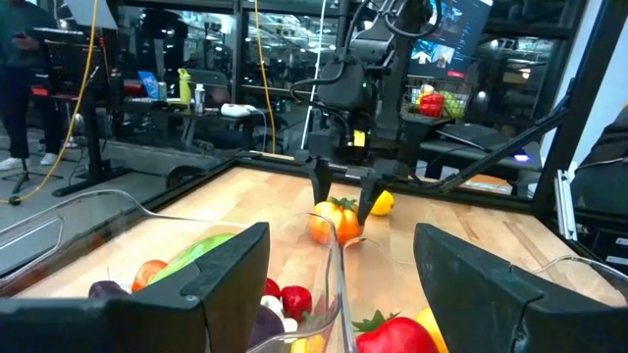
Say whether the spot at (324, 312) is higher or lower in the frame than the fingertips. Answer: The spot at (324, 312) is lower in the frame.
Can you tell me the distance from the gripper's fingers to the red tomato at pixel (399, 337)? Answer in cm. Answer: It's 16.0 centimetres.
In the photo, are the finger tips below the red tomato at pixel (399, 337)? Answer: No.
